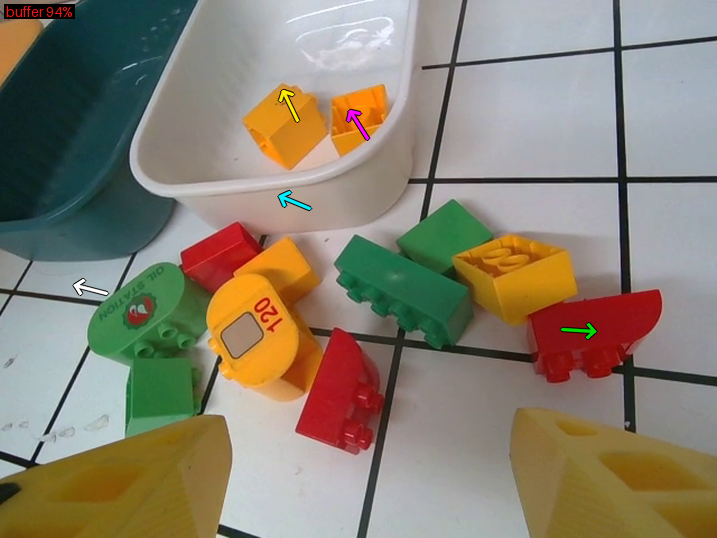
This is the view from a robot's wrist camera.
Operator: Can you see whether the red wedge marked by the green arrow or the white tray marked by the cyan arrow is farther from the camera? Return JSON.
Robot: {"estimate": "white tray"}
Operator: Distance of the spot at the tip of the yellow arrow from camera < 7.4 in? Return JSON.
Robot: {"estimate": false}
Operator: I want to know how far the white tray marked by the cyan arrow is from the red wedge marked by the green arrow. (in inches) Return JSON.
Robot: {"estimate_in": 5.9}
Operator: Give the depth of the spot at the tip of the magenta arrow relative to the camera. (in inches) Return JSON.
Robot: {"estimate_in": 9.7}
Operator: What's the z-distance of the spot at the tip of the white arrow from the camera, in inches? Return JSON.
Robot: {"estimate_in": 12.2}
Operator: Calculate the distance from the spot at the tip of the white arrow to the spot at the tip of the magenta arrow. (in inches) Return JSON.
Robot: {"estimate_in": 9.0}
